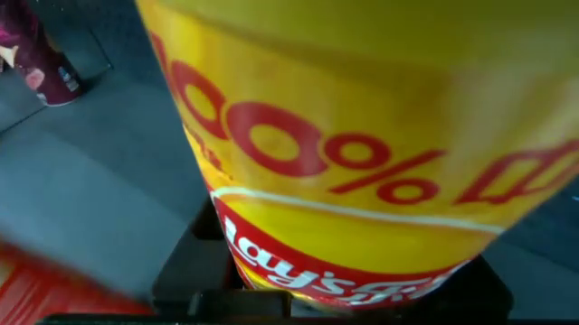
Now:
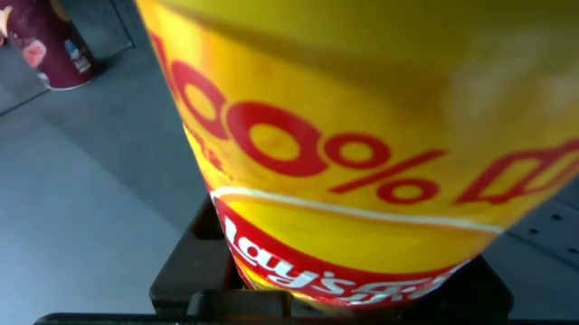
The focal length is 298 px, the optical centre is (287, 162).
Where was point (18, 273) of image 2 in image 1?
[41, 235]
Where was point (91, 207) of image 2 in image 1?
[89, 189]
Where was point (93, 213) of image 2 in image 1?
[90, 193]
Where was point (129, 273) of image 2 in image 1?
[120, 229]
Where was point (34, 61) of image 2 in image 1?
[35, 85]
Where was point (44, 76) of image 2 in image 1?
[42, 95]
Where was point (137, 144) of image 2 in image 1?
[121, 144]
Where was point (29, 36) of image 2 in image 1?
[31, 66]
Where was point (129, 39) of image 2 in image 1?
[108, 61]
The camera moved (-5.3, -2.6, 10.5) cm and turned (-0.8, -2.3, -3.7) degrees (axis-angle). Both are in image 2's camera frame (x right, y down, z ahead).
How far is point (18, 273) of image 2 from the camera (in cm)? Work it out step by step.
Match in image 1: (41, 235)
Lens distortion: small
Corrected for the turn = (41, 235) rotated by (0.8, 2.3, 3.7) degrees = (57, 213)
Shift in y = 213 - 273 = -60 px
Pixels from centre = 213 - 162 = 51 px
Depth = (focal length * move down - pixels from centre * move ahead) / shift = (298 * (-2.6) - 51 * 10.5) / (-60) = (-774.8 - 535.5) / (-60) = -1310.3 / (-60) = 21.8 cm
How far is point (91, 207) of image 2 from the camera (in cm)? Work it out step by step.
Match in image 1: (89, 189)
Lens distortion: small
Corrected for the turn = (89, 189) rotated by (0.8, 2.3, 3.7) degrees = (105, 172)
Shift in y = 172 - 207 = -35 px
Pixels from centre = 172 - 162 = 10 px
Depth = (focal length * move down - pixels from centre * move ahead) / shift = (298 * (-2.6) - 10 * 10.5) / (-35) = (-774.8 - 105) / (-35) = -879.8 / (-35) = 25.1 cm
